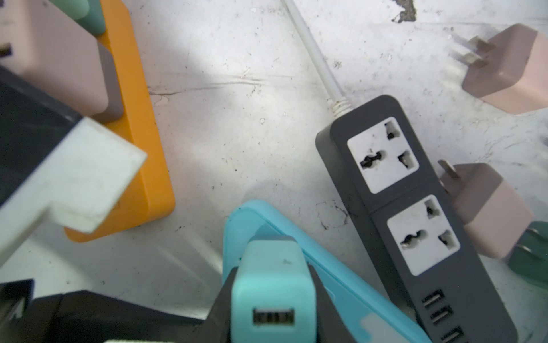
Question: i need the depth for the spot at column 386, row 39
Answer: 15.5 centimeters

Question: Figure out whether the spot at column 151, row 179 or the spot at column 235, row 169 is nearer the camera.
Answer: the spot at column 151, row 179

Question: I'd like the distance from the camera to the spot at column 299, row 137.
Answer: 14.7 centimeters

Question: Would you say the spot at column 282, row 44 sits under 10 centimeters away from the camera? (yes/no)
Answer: no

